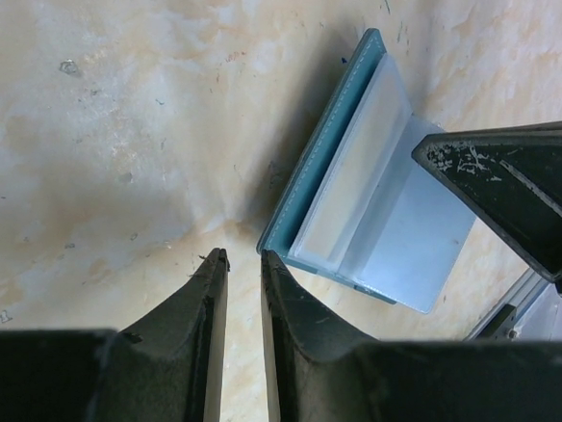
**I need to know which of point 102,146 and point 303,176 is farther from the camera. Answer in JSON.**
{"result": "point 303,176"}

**Please report the distance between the lens and point 524,55. Use centimeters. Answer in JSON.**
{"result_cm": 33.1}

**Out of point 26,251 and point 478,182, which one is the farther away? Answer in JSON.**
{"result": "point 478,182"}

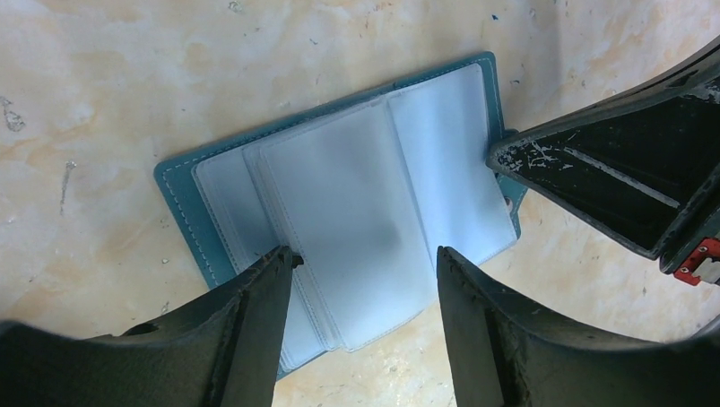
**I need to know which of point 321,364 and point 585,14 is farther from the camera. Answer in JSON.**
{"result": "point 585,14"}

**Please report the distance between the lens and point 86,103. Use centimeters. Answer in JSON.**
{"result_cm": 12.6}

**Out of point 369,203 and point 521,255, which one is the farther away? Answer in JSON.**
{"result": "point 521,255"}

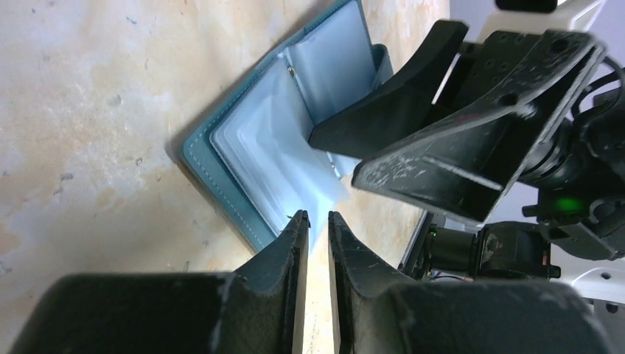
**I need to know which of point 228,150 and point 351,71 is farther from the camera. Answer in JSON.**
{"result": "point 351,71"}

**Please report the distance between the lens and point 190,214. Use centimeters. Answer in JSON.**
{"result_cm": 13.4}

**Out of point 122,58 and point 524,265, which one is the farther away? Answer in JSON.**
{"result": "point 524,265"}

